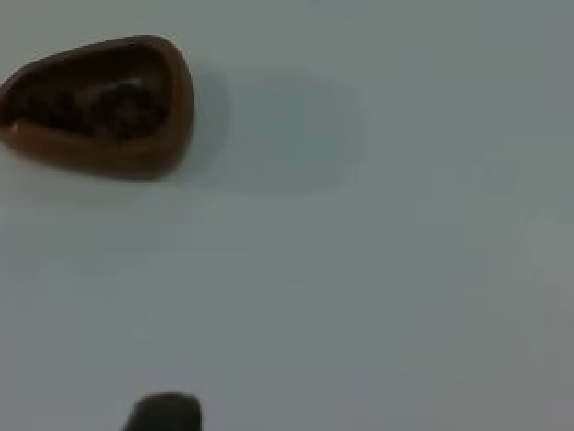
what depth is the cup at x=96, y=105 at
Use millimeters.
Approximately 513 millimetres.

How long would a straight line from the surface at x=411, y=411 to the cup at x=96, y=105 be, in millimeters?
Approximately 203 millimetres.

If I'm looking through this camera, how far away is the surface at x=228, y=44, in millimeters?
Approximately 550 millimetres.

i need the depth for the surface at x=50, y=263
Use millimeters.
Approximately 471 millimetres.

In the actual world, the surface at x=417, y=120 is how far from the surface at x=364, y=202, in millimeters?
Approximately 55 millimetres.

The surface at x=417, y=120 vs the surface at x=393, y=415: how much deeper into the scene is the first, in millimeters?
Approximately 92 millimetres.

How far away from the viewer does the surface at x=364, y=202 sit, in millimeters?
Approximately 488 millimetres.

